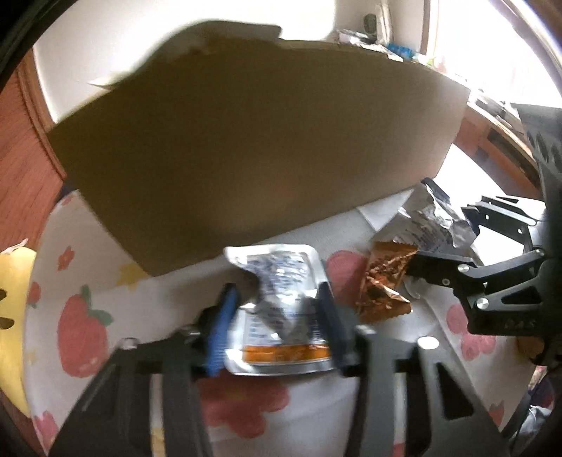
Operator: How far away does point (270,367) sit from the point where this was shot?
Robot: 3.7 inches
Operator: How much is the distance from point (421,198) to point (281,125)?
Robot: 4.8 inches
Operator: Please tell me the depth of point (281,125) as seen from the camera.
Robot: 3.5 inches
